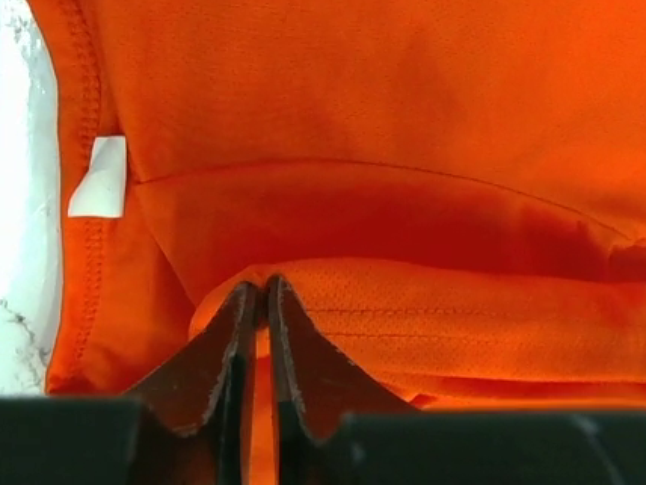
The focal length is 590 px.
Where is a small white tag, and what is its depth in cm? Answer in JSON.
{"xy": [98, 197], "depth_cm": 17.7}
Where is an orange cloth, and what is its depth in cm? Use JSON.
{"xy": [433, 92], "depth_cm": 18.8}
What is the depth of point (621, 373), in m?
0.185
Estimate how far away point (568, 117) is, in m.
0.202
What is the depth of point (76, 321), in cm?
20.1
